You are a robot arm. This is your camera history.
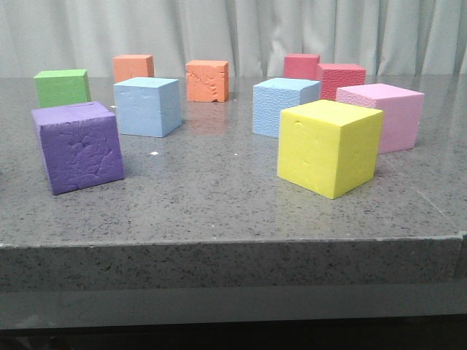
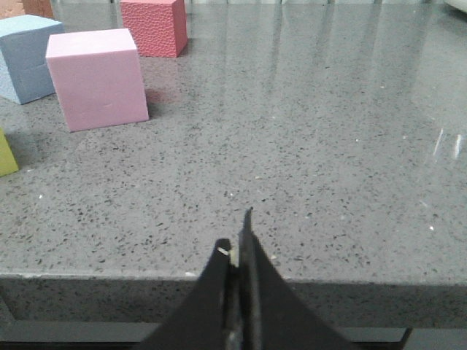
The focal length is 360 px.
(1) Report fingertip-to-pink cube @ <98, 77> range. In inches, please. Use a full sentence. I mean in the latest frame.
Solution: Measured from the fingertips, the pink cube @ <98, 77> is 8.1 inches away.
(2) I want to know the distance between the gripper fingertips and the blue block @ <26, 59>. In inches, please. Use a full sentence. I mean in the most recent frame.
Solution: From the end effector fingertips to the blue block @ <26, 59> it is 11.8 inches.
